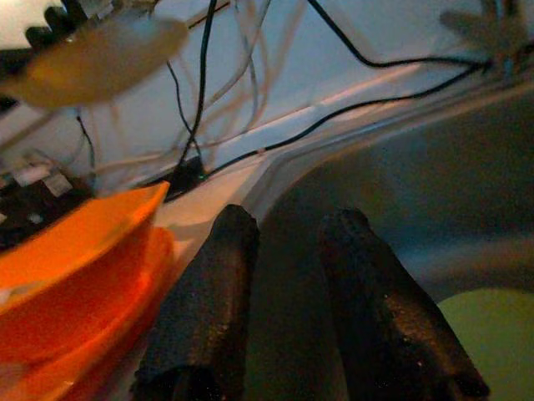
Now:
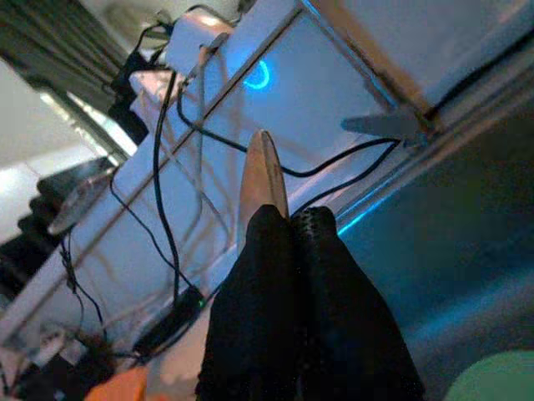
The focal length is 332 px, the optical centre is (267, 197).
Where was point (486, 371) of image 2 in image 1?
[474, 302]
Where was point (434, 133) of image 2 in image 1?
[524, 65]
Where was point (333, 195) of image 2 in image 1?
[381, 106]
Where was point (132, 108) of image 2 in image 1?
out of view
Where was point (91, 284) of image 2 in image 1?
[92, 127]
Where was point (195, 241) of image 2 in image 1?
[217, 112]
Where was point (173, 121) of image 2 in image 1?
out of view
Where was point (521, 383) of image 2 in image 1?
[508, 316]
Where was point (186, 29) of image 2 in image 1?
out of view
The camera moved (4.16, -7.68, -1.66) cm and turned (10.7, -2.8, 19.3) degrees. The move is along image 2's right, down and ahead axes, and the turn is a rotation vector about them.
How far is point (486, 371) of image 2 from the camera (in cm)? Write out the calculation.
In image 1: (474, 302)
Lens distortion: small
Corrected for the turn = (474, 302) rotated by (-10.7, 2.8, -19.3) degrees = (547, 292)
Disparity in y = 292 - 371 = -79 px
Pixels from centre = 292 - 197 = 95 px
Depth = (focal length * move down - pixels from centre * move ahead) / disparity = (332 * (-7.68) - 95 * (-1.66)) / (-79) = (-2549.76 - (-157.7)) / (-79) = -2392.06 / (-79) = 30.3 cm
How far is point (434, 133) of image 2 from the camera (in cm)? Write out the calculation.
In image 1: (524, 65)
Lens distortion: small
Corrected for the turn = (524, 65) rotated by (-10.7, 2.8, -19.3) degrees = (483, 53)
Disparity in y = 53 - 133 = -80 px
Pixels from centre = 53 - 197 = -144 px
Depth = (focal length * move down - pixels from centre * move ahead) / disparity = (332 * (-7.68) - (-144) * (-1.66)) / (-80) = (-2549.76 - 239.04) / (-80) = -2788.8 / (-80) = 34.9 cm
